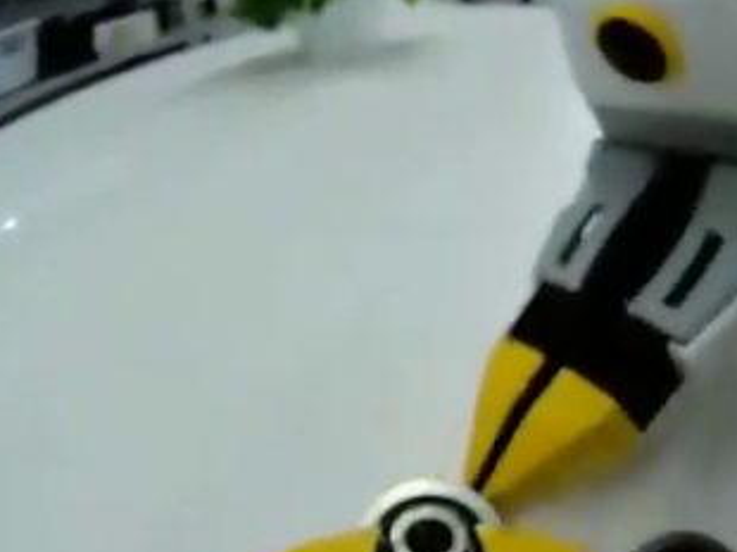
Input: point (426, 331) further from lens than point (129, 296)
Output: no
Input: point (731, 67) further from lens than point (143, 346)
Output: no
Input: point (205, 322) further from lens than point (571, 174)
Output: no
